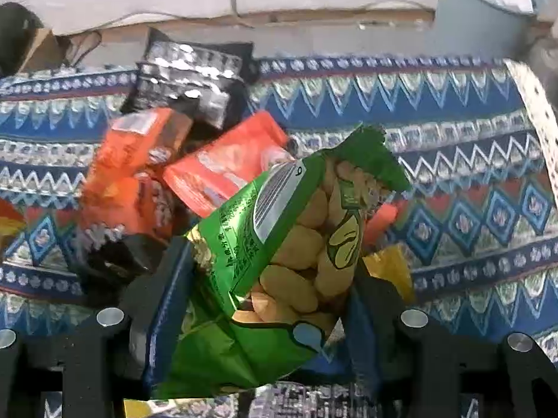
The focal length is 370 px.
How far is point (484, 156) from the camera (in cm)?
28.2
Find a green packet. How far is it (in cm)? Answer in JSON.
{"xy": [222, 354], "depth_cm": 8.8}
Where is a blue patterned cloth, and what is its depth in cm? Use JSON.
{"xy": [479, 232], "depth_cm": 25.8}
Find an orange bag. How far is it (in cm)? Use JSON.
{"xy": [205, 177], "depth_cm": 25.9}
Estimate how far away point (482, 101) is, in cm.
30.6
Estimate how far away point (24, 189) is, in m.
0.307
